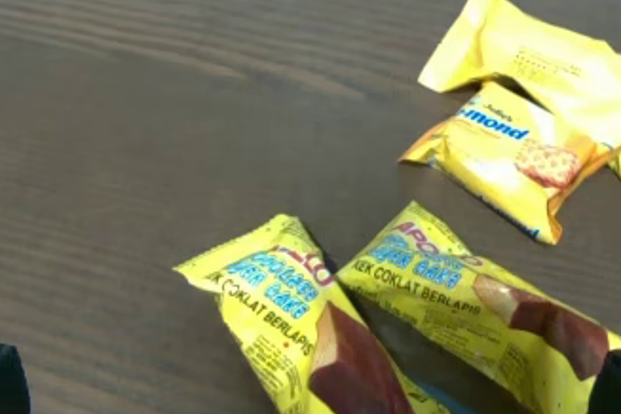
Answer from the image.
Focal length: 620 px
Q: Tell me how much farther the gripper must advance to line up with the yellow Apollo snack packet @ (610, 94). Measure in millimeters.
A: Approx. 194 millimeters.
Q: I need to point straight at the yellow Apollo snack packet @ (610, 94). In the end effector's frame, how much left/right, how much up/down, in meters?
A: The sideways and vertical offset from the gripper's axis to the yellow Apollo snack packet @ (610, 94) is 0.139 meters right and 0.023 meters down.
